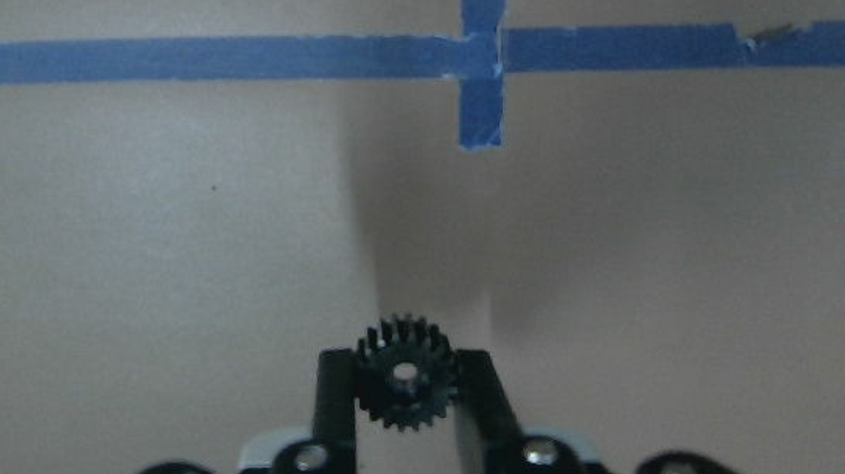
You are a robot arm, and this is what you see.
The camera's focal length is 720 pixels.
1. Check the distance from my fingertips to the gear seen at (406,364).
1.5 centimeters
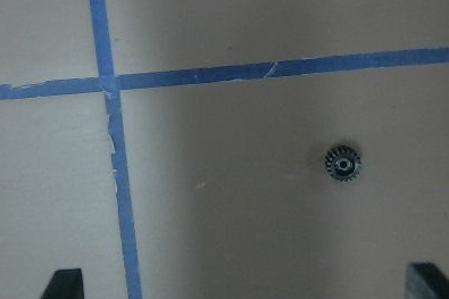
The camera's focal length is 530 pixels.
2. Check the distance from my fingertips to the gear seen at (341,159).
19.3 centimeters
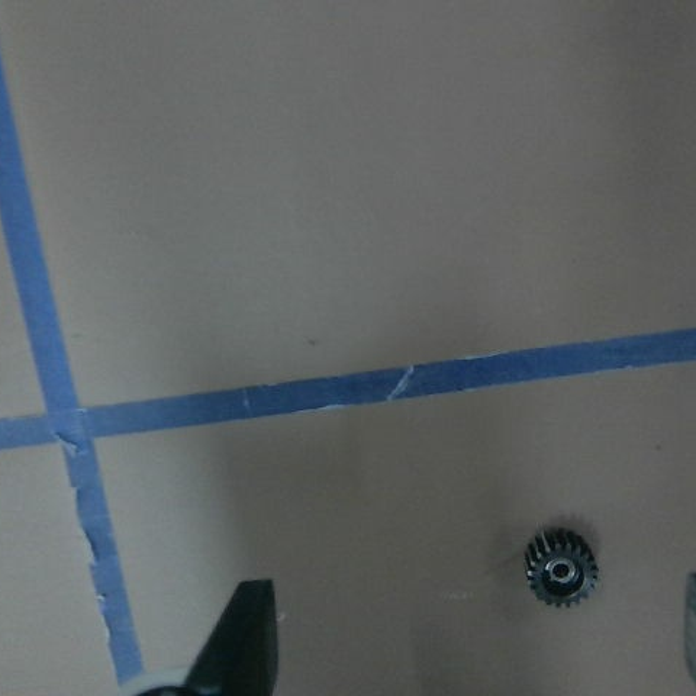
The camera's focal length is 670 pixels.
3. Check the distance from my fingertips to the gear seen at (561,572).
6.0 centimeters
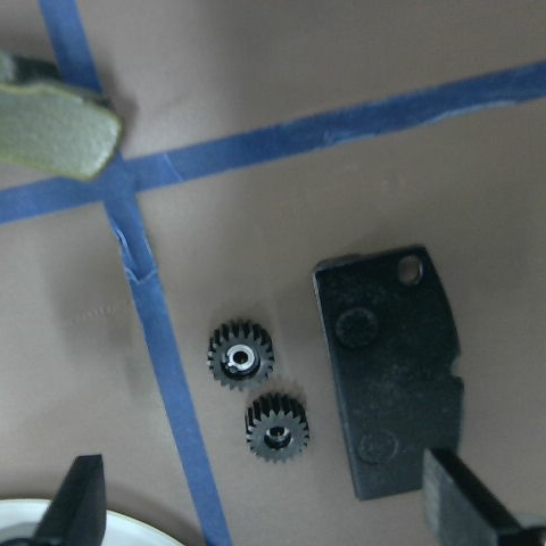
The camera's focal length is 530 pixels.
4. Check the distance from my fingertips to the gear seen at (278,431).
2.5 centimeters
